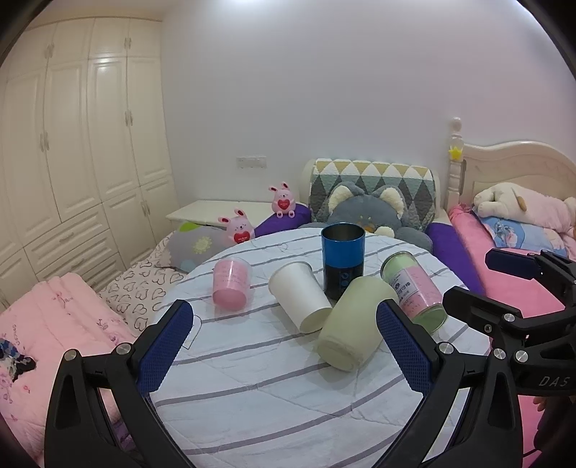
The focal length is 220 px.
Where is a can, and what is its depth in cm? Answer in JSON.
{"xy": [400, 270], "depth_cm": 28.9}
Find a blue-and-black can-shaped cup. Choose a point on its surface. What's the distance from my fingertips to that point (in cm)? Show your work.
Where the fingertips would meet: at (283, 294), depth ≈ 13.1 cm
Blue-and-black can-shaped cup: at (337, 270), depth ≈ 30.6 cm
Ahead = object depth − fingertip depth = 30.6 − 13.1 = 17.5 cm
Right of the fingertips ≈ 7.6 cm
Down from the fingertips ≈ 1.3 cm
Distance = √(ahead² + right² + down²) = √(17.5² + 7.6² + 1.3²) = 19.1 cm
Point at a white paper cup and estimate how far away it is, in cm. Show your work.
Position in the image: (297, 289)
Opposite edges: (284, 309), (318, 284)
Span in the image = √((318 − 284)² + (309 − 284)²) = 42 px
Real span ≈ 5.7 cm
Depth = focal length × real span / span in the image = 220 × 5.7 / 42 = 29.9 cm
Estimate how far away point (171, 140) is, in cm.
172.9
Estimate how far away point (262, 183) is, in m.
1.524
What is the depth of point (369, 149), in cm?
110.7
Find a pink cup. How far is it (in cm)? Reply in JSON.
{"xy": [230, 285], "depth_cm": 31.3}
